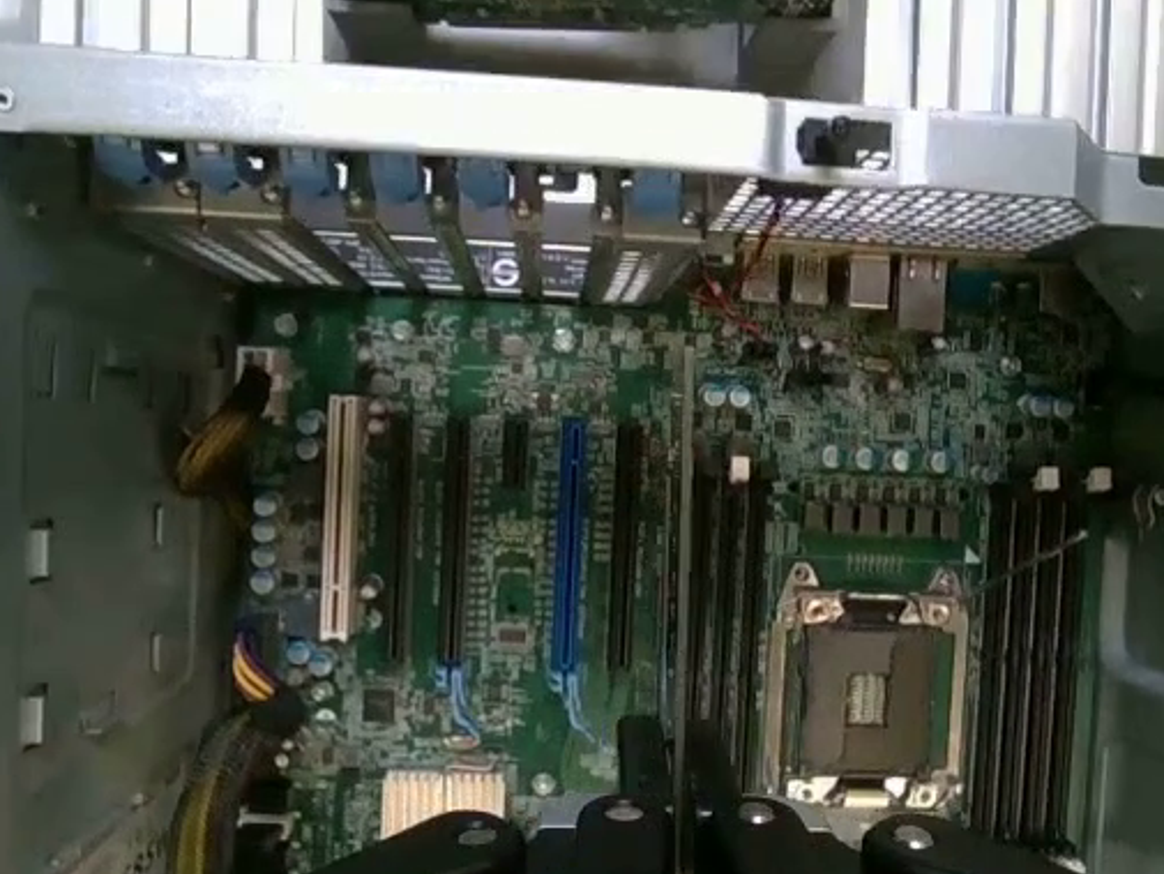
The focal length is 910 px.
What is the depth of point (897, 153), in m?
0.188
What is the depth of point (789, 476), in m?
0.341
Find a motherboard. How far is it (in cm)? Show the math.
Pixel: (542, 520)
Edges: (245, 582), (992, 533)
Span in pixels = √((992 − 245)² + (582 − 533)²) = 749 px
True span ≈ 27.8 cm
Distance = focal length × true span / span in pixels = 910 × 27.8 / 749 = 33.8 cm
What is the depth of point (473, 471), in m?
0.334
